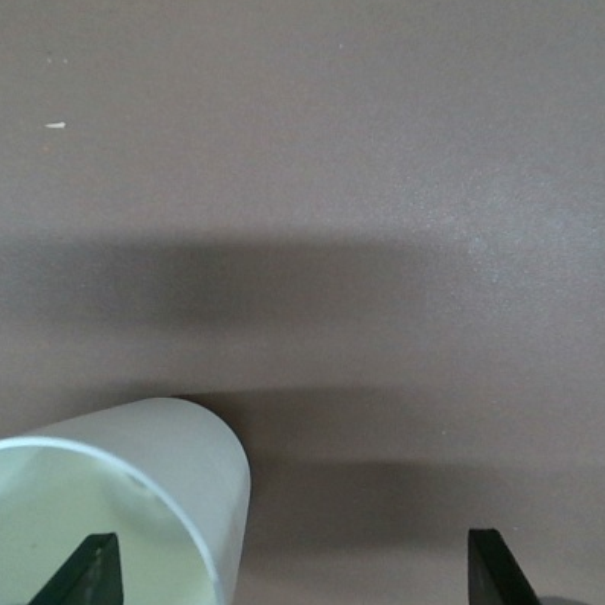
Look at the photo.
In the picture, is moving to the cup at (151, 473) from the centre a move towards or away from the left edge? Towards.
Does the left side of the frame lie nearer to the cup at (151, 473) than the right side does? Yes.
